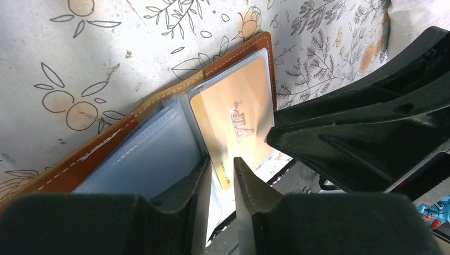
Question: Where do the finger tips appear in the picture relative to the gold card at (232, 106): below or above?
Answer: In the picture, the finger tips are below the gold card at (232, 106).

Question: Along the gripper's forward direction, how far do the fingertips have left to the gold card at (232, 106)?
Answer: It's 1.8 centimeters.

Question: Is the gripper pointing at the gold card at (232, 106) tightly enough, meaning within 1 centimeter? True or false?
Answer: false

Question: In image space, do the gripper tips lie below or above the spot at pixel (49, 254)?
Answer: The gripper tips appear above the spot at pixel (49, 254) in the frame.

